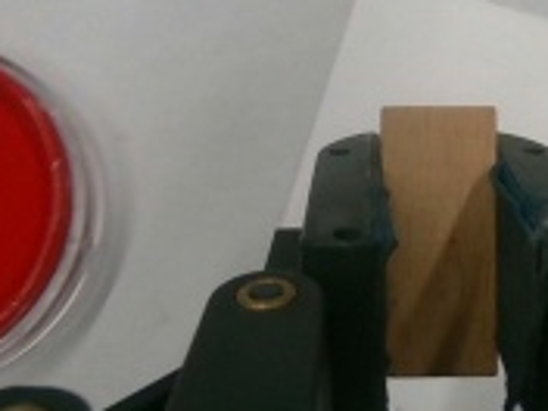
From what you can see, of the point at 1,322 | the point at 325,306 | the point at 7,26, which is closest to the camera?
the point at 325,306

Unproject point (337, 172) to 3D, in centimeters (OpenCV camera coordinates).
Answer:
(1.0, -0.5, 9.8)

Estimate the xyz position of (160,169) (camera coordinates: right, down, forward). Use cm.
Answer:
(-2.7, -0.9, 17.5)

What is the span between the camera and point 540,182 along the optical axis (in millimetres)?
89

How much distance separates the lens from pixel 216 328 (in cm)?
7.3

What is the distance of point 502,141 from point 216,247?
8.5 cm

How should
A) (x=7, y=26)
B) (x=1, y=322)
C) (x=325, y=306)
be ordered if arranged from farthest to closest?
(x=7, y=26)
(x=1, y=322)
(x=325, y=306)

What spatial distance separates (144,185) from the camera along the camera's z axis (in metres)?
0.17

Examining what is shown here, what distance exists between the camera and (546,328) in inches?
3.11

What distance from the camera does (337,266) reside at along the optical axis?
0.263 ft

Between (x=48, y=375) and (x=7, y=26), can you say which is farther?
(x=7, y=26)

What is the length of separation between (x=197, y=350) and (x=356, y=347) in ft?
0.07

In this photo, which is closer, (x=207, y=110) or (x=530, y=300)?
(x=530, y=300)

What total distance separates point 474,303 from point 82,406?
0.189 feet

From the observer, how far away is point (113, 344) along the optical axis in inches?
6.66

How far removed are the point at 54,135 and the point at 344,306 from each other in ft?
0.35

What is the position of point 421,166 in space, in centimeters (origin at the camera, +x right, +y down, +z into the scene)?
(2.2, -0.6, 9.8)

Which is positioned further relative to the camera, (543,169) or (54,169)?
(54,169)

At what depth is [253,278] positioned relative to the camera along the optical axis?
8.2 cm

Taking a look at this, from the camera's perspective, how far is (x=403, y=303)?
10.1 cm

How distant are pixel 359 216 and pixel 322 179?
0.043ft

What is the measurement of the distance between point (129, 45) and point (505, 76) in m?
0.10

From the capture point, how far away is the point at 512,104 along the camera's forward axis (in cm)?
16.0
